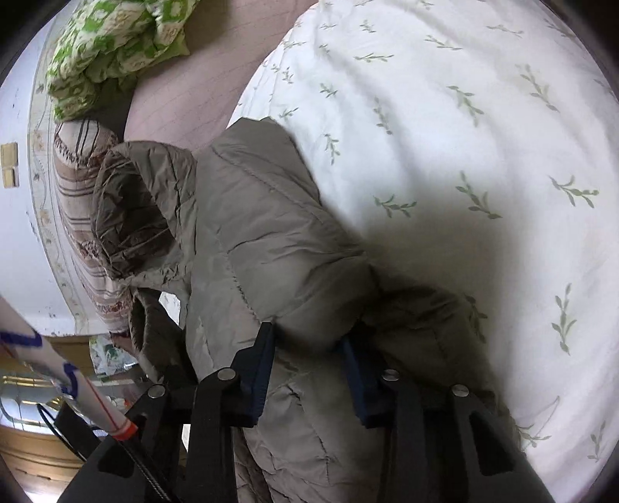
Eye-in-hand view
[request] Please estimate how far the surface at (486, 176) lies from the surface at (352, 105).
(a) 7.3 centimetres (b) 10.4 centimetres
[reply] b
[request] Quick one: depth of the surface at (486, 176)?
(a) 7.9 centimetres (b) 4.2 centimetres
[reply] a
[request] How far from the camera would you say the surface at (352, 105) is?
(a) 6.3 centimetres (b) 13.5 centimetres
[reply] b
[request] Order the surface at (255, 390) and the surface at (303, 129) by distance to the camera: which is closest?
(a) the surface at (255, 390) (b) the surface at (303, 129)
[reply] a
